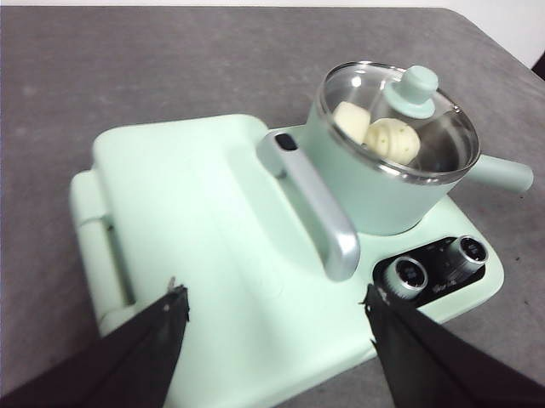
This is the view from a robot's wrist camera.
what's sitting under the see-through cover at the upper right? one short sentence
Some pale, cream-coloured pieces are in the pot under the clear cover.
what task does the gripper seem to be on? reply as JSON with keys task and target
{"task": "handling a cooking appliance, maybe opening or closing it", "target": "mint green flat lid"}
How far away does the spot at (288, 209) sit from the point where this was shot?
32.4 cm
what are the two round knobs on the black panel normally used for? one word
Adjusting
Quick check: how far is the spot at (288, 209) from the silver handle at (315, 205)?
3.8 cm
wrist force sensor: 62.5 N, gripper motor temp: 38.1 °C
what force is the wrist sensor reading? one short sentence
The wrist force sensor reads 62.5 N.
